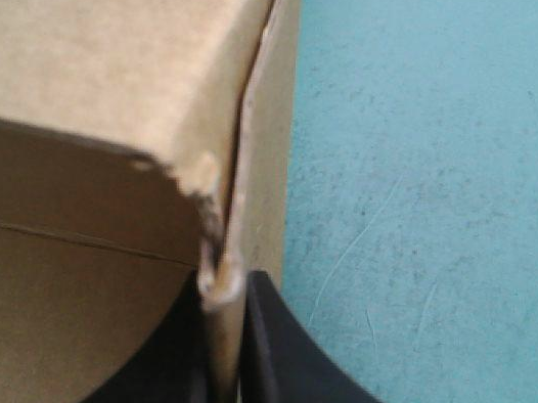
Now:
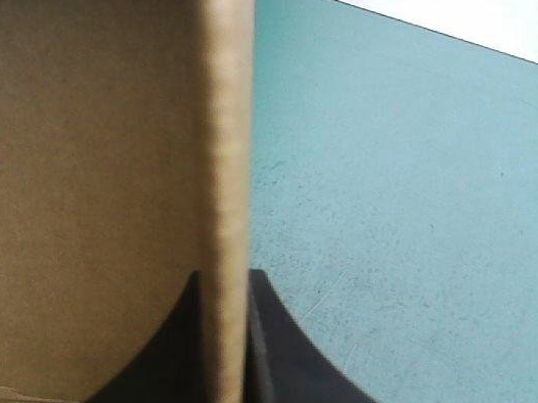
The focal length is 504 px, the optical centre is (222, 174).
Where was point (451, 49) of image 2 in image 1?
out of view
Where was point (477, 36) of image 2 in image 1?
out of view
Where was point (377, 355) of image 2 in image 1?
[473, 298]
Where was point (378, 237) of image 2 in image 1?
[448, 122]
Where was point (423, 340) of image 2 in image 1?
out of view
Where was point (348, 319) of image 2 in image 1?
[416, 248]
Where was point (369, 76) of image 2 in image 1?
out of view
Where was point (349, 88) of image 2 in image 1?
out of view
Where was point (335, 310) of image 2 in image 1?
[394, 237]
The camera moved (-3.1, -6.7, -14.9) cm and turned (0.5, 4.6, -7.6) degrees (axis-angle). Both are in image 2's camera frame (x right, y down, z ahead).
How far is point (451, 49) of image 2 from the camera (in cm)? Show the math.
In image 1: out of view, so can't triangulate
Depth by eye ≈ 53.2 cm
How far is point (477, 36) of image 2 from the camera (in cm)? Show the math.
In image 1: out of view, so can't triangulate
Depth by eye ≈ 53.9 cm
